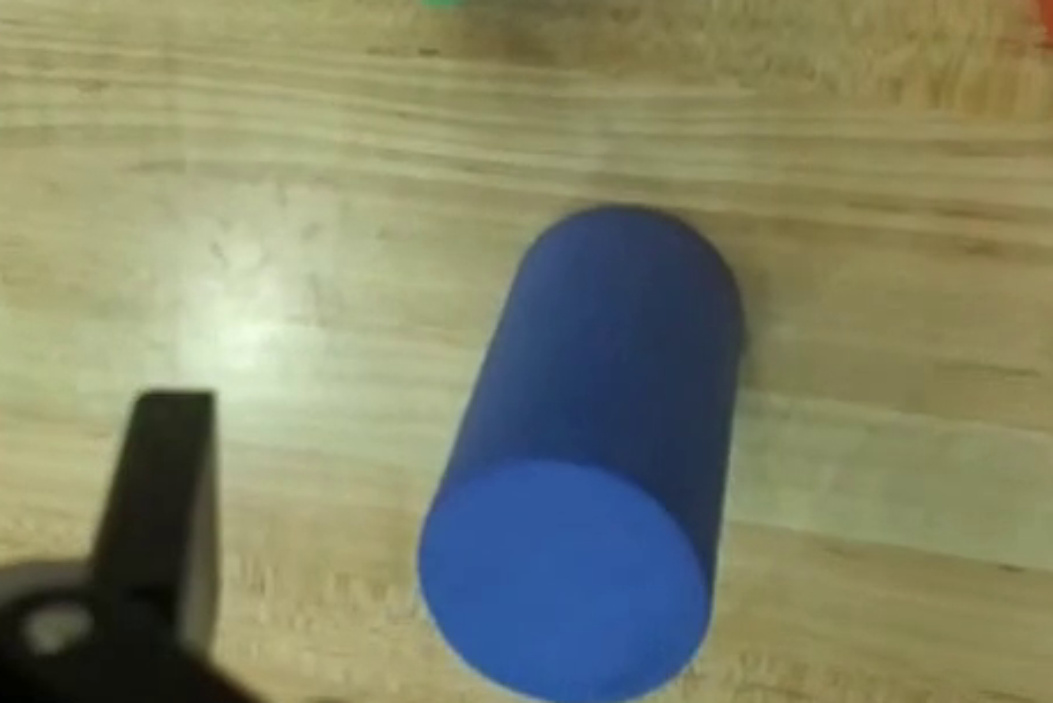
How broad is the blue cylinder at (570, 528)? about 1.4 inches
